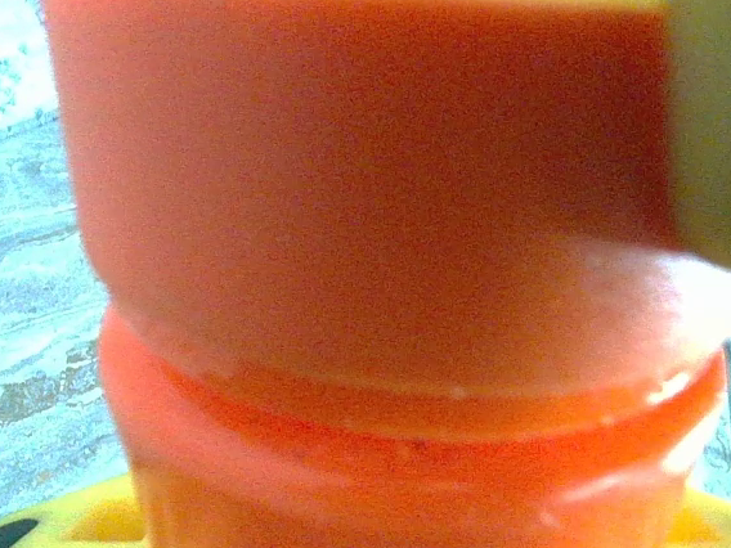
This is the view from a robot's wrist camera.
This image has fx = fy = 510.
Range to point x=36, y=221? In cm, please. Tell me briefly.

Roughly 40.4 cm from the viewpoint.

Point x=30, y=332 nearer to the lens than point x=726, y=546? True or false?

False

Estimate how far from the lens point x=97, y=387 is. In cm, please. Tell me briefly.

Maybe 33.0 cm.

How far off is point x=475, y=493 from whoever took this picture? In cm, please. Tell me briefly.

Around 5.0 cm.

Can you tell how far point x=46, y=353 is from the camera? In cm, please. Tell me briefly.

It's about 33.5 cm away.

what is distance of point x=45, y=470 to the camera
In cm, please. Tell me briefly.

It's roughly 28.9 cm from the lens.

